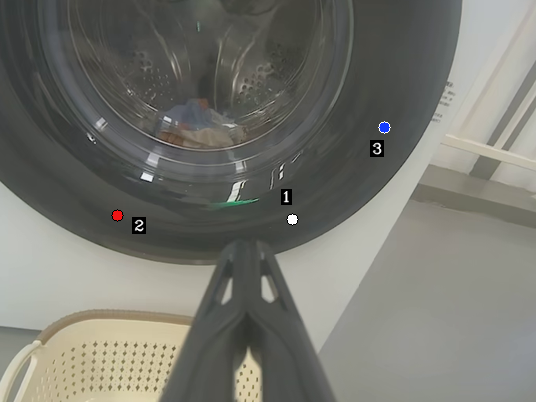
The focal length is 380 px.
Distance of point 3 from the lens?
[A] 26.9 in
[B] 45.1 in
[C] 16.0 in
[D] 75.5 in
C

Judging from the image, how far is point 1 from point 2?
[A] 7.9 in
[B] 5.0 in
A

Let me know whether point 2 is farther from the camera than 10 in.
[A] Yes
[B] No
A

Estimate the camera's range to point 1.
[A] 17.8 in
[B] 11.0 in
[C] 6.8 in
A

